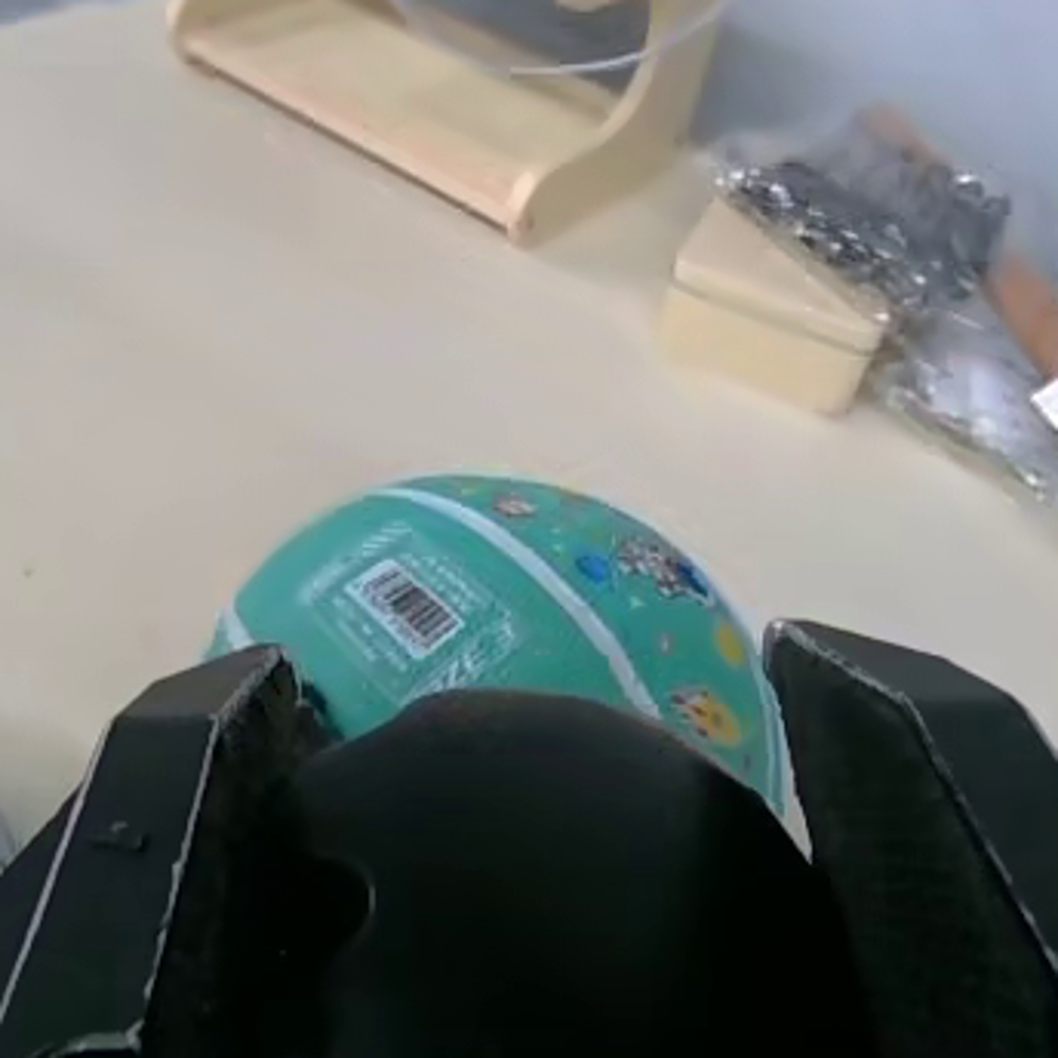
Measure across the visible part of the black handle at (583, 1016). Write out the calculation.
Actual span ≈ 3.8 cm
Edges: (278, 1016), (862, 1016)
Apparent span = 862 - 278 = 584 px
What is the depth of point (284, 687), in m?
0.09
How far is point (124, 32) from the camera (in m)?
0.80
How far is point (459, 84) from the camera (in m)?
0.75
